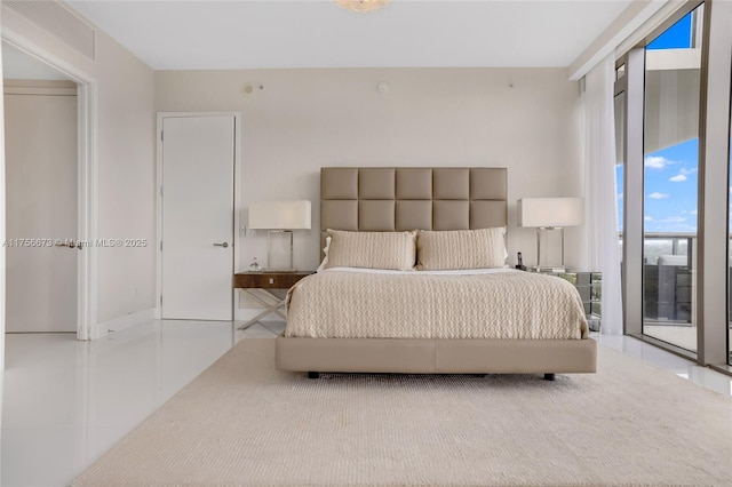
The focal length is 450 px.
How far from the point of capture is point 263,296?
5.11 metres

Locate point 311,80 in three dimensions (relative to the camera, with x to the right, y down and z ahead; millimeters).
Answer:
(-618, -1853, 5141)

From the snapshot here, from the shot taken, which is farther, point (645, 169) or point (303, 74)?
point (303, 74)

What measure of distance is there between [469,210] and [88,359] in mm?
3793

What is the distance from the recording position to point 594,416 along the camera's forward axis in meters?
2.26

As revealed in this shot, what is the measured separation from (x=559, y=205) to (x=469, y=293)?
7.67 ft

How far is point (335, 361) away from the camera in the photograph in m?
2.73

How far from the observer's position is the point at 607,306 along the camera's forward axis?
436 cm

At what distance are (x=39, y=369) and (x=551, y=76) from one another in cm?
552

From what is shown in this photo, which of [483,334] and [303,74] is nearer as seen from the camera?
[483,334]

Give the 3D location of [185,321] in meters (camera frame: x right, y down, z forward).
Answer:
(-2.03, 0.88, 5.09)

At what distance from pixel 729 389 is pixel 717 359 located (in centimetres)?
60

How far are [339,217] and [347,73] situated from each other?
165cm

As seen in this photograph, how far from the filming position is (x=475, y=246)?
423 cm

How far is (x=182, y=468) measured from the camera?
1717 mm

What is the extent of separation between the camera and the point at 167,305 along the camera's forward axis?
5.21 m

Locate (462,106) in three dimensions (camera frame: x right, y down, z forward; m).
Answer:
(1.08, -1.53, 5.07)

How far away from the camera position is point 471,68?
5059 mm

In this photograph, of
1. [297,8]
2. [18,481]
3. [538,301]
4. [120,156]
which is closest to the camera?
[18,481]

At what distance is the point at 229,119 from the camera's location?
203 inches

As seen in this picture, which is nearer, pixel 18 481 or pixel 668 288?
pixel 18 481

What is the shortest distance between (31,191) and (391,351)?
13.8ft

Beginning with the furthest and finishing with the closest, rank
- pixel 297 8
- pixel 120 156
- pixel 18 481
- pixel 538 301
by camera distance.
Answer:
pixel 120 156, pixel 297 8, pixel 538 301, pixel 18 481
